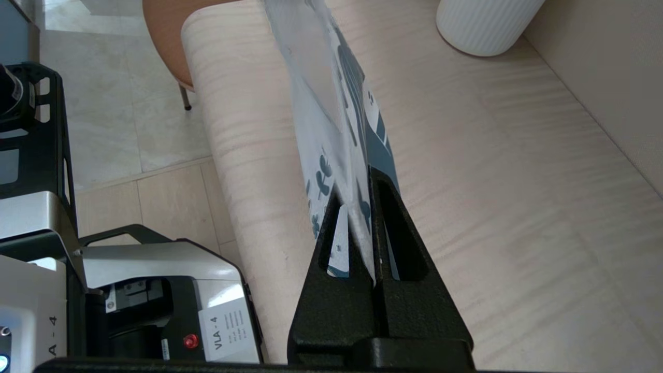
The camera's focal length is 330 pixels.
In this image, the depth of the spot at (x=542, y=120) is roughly 33 centimetres.
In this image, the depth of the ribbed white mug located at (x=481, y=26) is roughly 32 centimetres.
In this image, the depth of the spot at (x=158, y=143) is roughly 115 centimetres.
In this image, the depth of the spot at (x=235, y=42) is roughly 33 centimetres.
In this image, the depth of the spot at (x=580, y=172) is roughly 30 centimetres.
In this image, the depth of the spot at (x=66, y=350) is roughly 35 centimetres.
